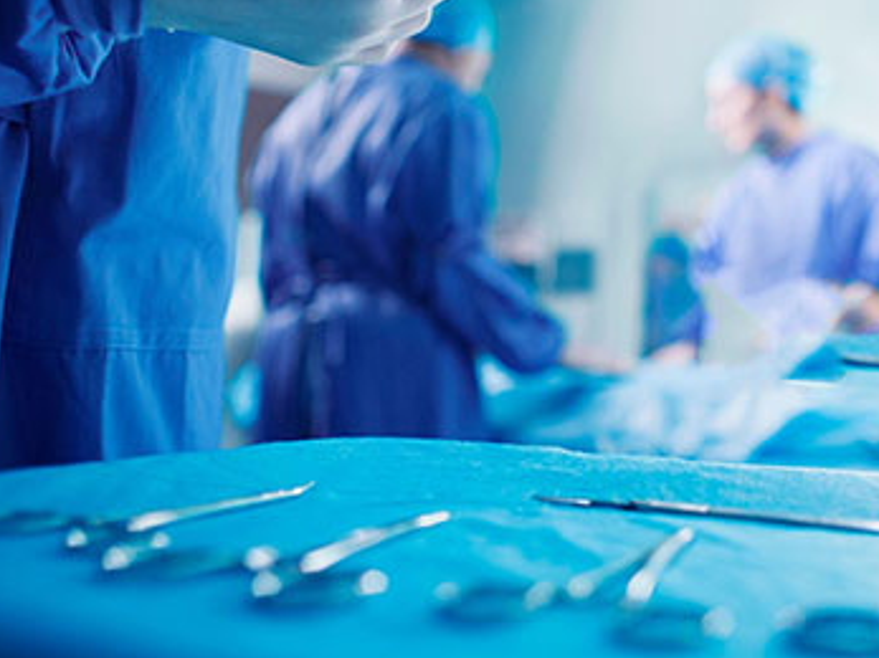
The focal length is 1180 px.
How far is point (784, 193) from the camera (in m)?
2.433
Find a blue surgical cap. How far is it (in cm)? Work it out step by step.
Position in the image: (766, 67)
Endpoints: (715, 56), (809, 74)
Span in the image = √((809 − 715)² + (74 − 56)²) = 96 px
Physical span ≈ 19.9 cm
Depth = focal length × physical span / span in the image = 1180 × 19.9 / 96 = 244.6 cm
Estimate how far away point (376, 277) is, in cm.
177.5
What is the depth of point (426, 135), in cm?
174.4
